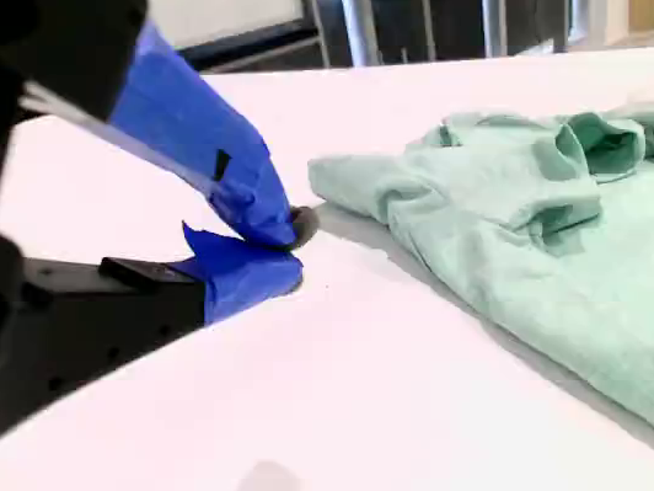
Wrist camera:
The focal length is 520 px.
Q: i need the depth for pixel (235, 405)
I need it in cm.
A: Roughly 16.8 cm.
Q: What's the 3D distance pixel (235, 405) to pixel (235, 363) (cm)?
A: Roughly 2.1 cm.
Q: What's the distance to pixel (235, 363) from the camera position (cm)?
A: Roughly 18.7 cm.
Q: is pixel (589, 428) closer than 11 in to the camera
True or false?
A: True.
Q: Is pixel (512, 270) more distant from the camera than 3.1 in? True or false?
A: True.
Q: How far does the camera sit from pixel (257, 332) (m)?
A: Roughly 0.200 m.
